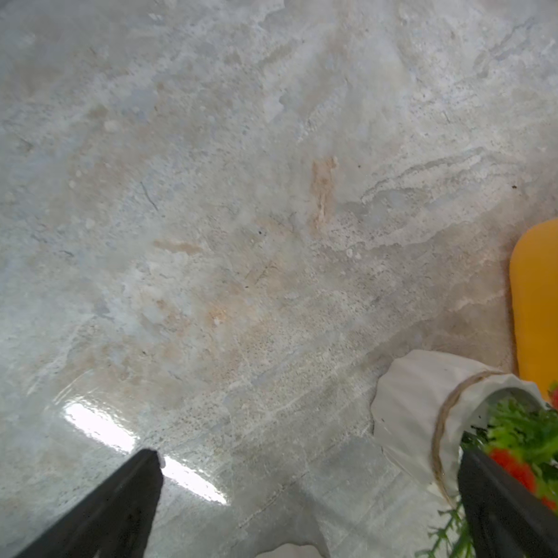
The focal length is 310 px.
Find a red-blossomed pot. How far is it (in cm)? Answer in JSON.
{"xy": [440, 392], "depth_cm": 18.5}
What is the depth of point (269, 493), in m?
0.213
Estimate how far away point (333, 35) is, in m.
0.234
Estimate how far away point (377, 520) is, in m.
0.238
